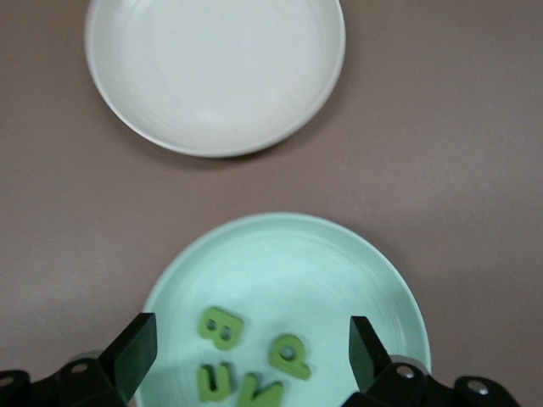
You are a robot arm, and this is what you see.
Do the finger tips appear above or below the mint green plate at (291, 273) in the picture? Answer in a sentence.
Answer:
The finger tips appear below the mint green plate at (291, 273) in the picture.
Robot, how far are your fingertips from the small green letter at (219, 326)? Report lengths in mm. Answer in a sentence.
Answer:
From the fingertips, the distance to the small green letter at (219, 326) comes to 78 millimeters.
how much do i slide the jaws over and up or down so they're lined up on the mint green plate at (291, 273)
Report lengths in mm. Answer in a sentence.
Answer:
Getting the TCP in line with the mint green plate at (291, 273) takes 23 millimeters to the right and 6 millimeters up.
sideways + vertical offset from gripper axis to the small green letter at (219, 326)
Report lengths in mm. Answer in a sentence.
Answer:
To line the gripper up with the small green letter at (219, 326) in its own frame, it should move 29 millimeters to the left and 29 millimeters down.
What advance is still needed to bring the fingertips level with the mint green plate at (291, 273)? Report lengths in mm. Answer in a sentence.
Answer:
The along-axis distance from the fingertips to the mint green plate at (291, 273) works out to 80 millimeters.
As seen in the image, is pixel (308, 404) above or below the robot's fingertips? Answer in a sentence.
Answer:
Pixel (308, 404) appears below the robot's fingertips in the image.
